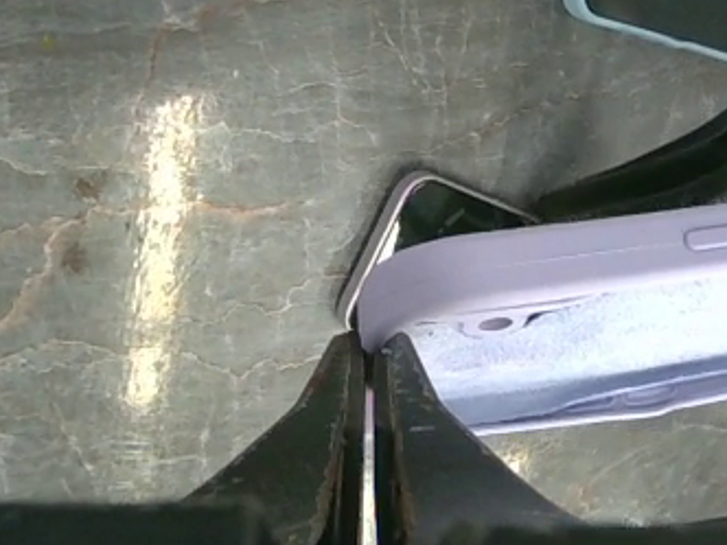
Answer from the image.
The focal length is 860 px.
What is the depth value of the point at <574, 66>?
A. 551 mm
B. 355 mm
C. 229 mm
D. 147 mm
B. 355 mm

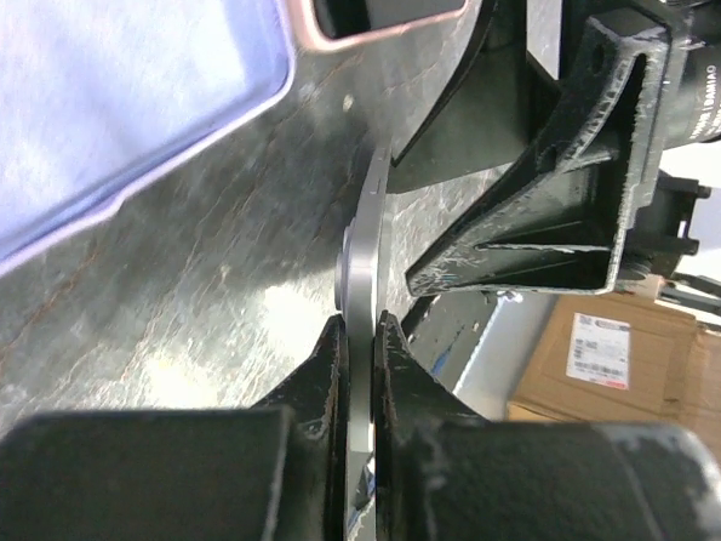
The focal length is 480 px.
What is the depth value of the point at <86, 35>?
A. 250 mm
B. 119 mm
B. 119 mm

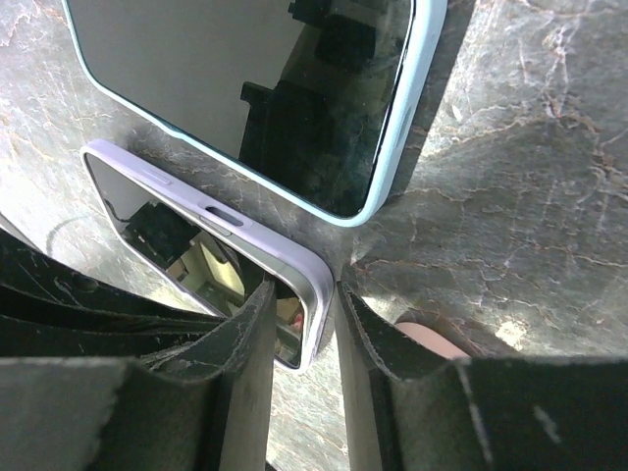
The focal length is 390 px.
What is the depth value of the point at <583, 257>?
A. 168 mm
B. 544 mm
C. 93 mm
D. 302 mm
C. 93 mm

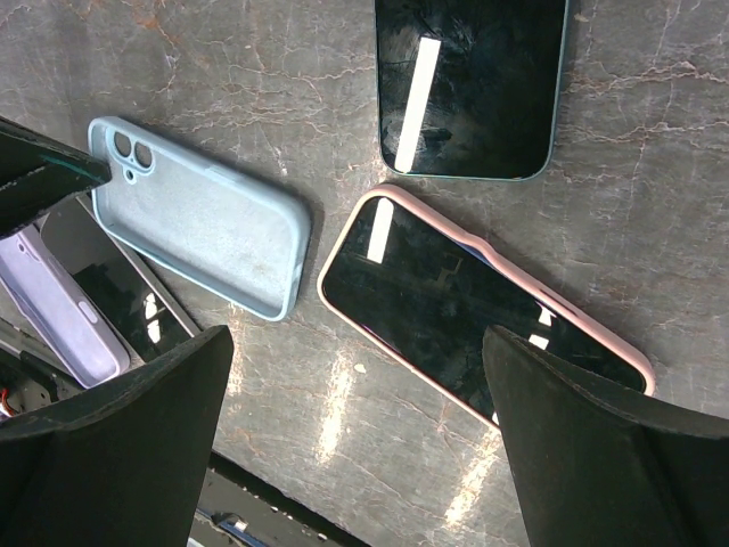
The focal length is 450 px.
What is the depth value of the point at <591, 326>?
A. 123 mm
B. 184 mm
B. 184 mm

